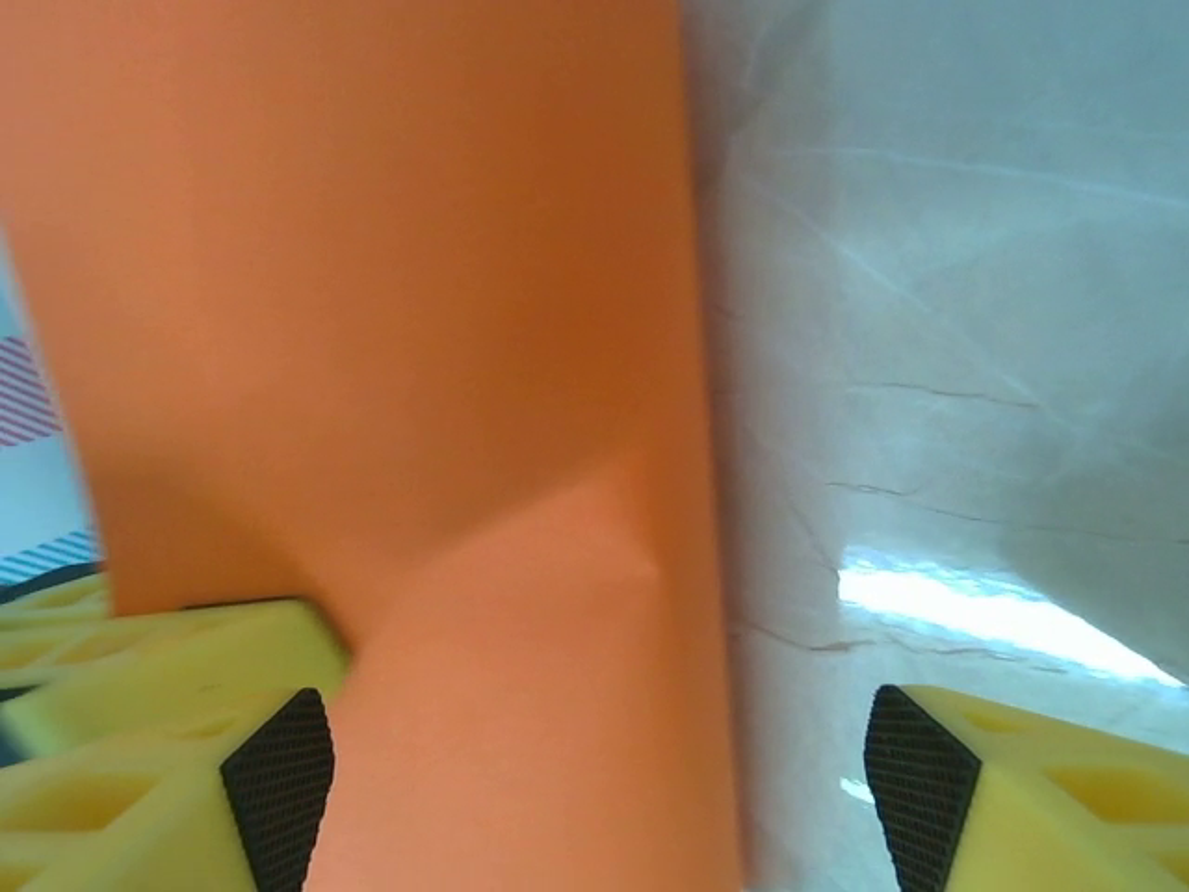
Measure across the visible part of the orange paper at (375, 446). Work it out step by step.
Real size: about 9.6 cm
Opposite edges: (86, 467), (707, 423)
Size in pixels = sqrt((707 - 86)^2 + (467 - 423)^2) = 623 px
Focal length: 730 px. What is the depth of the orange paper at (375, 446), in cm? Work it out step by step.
Distance from the camera = focal length * real size / size in pixels = 730 * 9.6 / 623 = 11.2 cm
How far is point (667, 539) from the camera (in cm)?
12.1
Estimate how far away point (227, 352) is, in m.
0.105
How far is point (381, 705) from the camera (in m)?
0.122
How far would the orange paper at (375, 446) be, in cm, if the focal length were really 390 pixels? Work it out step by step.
Distance from the camera = focal length * real size / size in pixels = 390 * 9.6 / 623 = 6.0 cm
